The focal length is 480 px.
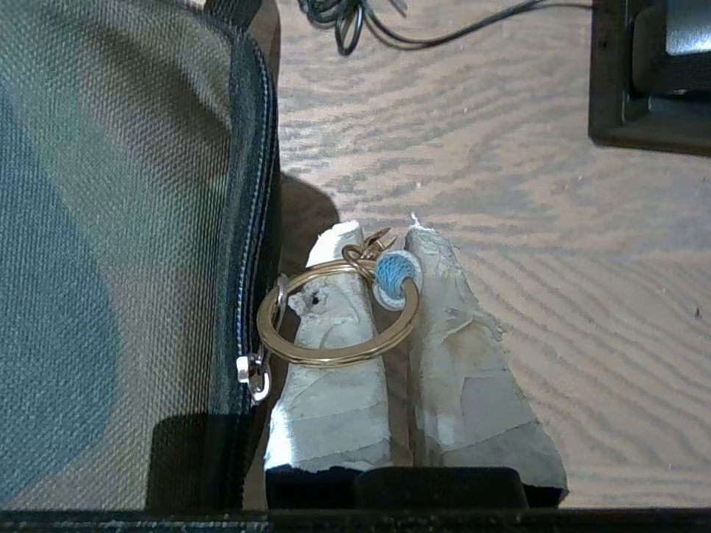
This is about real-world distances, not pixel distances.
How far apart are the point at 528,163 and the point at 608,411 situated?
171mm

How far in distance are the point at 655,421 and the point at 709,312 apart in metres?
0.08

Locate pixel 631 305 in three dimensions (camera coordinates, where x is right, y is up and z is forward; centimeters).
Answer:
(18.3, -2.6, 31.8)

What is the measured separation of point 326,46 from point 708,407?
1.151 feet

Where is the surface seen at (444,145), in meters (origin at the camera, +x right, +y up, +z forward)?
(0.058, 0.079, 0.311)

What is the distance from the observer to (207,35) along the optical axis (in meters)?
0.12

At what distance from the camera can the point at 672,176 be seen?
328 millimetres

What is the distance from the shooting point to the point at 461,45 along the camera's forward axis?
0.32m

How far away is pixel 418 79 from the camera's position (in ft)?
1.02

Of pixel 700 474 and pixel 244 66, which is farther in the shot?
pixel 700 474

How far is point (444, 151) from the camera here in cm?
31.1

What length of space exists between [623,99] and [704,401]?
209 mm

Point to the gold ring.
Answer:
(338, 314)

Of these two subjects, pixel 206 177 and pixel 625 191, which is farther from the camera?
pixel 625 191

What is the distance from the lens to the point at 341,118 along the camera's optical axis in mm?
304

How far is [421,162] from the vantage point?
0.31 meters

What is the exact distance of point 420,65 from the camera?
0.31 metres
